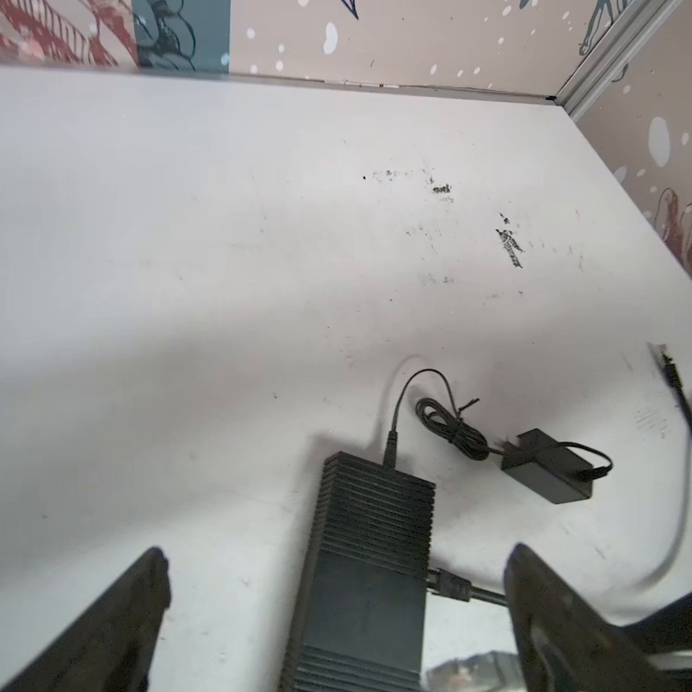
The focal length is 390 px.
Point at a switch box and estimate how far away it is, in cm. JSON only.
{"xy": [365, 572], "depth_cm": 20.7}
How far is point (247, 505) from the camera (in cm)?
22.7
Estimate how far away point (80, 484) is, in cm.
20.6
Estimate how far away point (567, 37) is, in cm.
56.4
